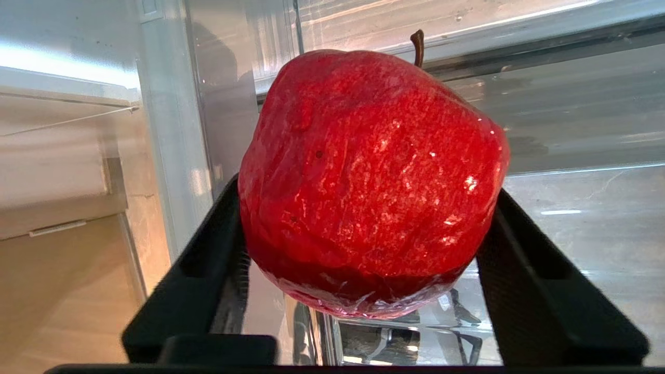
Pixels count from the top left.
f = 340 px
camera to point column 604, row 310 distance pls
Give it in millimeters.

Close to 69 mm.

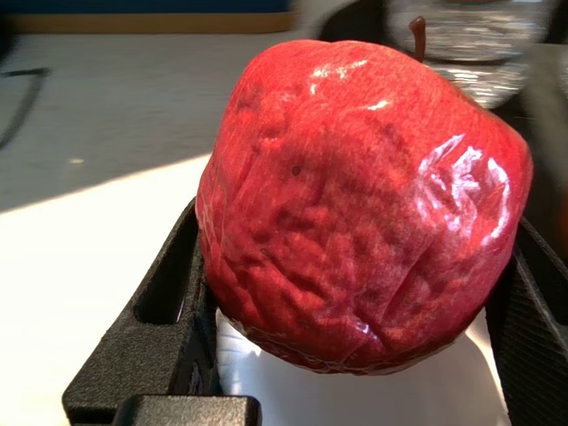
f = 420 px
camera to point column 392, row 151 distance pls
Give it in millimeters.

Close to 66 mm.

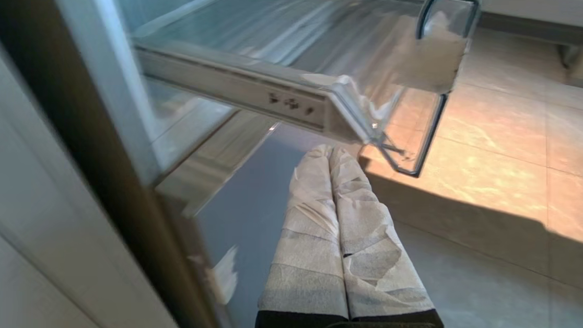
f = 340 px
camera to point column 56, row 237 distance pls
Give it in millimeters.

Close to 443 mm.

